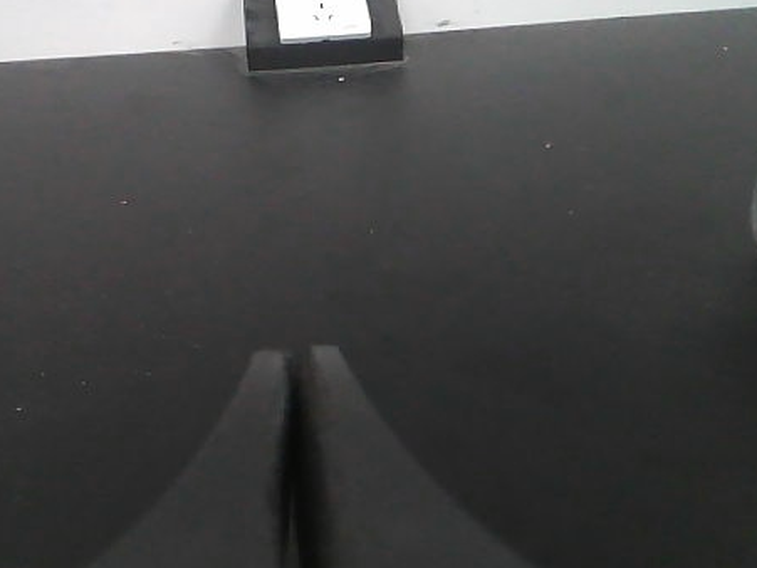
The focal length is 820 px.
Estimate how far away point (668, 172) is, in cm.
52.7
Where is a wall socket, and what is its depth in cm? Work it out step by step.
Pixel: (321, 5)
Edge pixels: (277, 8), (366, 2)
Span in the image = √((366 − 277)² + (8 − 2)²) = 89 px
Actual span ≈ 8.4 cm
Depth = focal length × actual span ÷ span in the image = 820 × 8.4 ÷ 89 = 77.4 cm
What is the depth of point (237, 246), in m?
0.472
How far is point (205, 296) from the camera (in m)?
0.426
